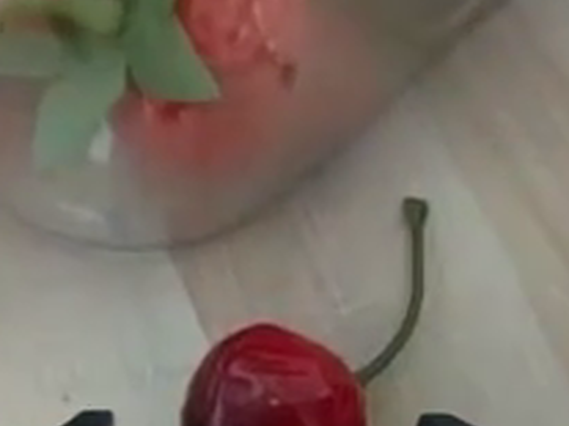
### i need the depth for the surface at (152, 193)
Measure in centimeters. Answer in JSON.
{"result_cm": 12}

### Say which is more distant from the camera: the surface at (127, 6) or the surface at (501, 34). Answer in JSON.
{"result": "surface at (501, 34)"}

### What distance is the surface at (553, 410) from the camera at (centimeters)? Answer in JSON.
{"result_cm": 12}

### Distance of the surface at (147, 405) from the lens (centimeters)? Answer in JSON.
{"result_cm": 12}

### Camera-to-surface at (309, 298) range (centimeters)? Answer in JSON.
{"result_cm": 13}

### Q: distance between the surface at (127, 6) and the surface at (152, 193) (centimeters)? Answer in JSON.
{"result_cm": 3}

### How far is the surface at (284, 48) from where the picture was taken (centimeters)? Answer in JSON.
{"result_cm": 11}

